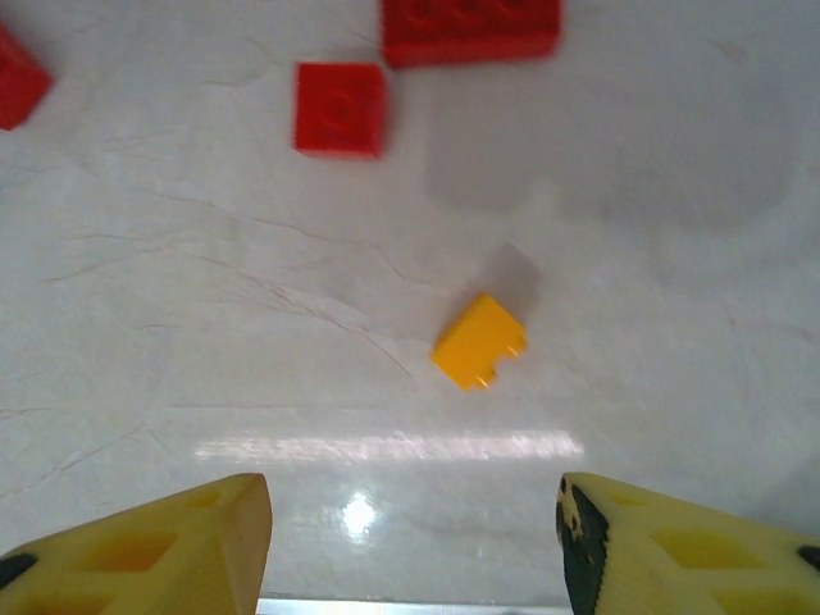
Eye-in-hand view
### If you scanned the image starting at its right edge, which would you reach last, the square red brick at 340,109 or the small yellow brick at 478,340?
the square red brick

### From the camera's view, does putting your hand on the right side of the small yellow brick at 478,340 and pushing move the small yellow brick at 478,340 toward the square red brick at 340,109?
yes

